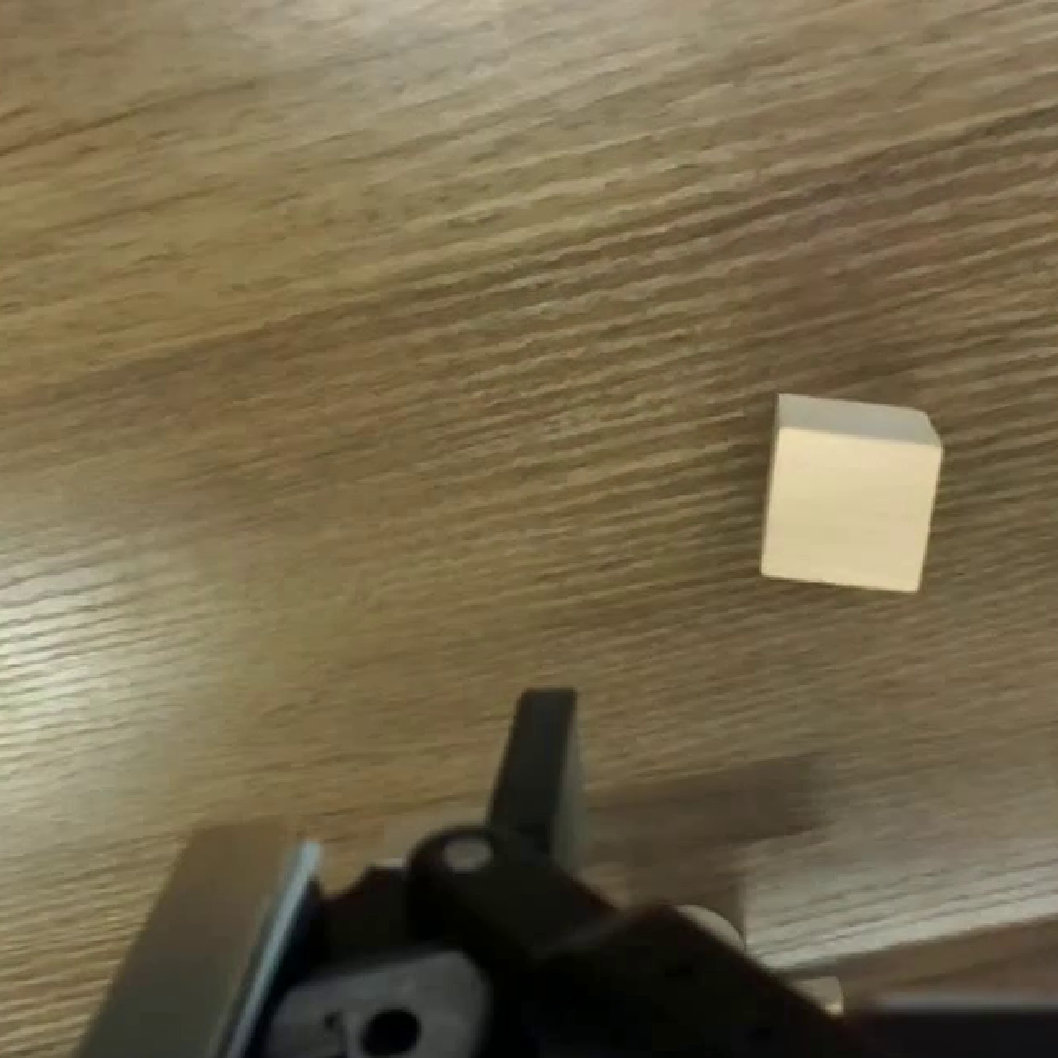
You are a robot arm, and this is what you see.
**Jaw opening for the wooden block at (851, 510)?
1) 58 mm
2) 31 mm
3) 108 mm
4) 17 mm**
2)

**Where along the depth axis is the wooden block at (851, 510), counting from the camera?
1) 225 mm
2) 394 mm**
1)

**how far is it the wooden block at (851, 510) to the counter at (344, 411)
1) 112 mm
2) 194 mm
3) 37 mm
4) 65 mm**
1)

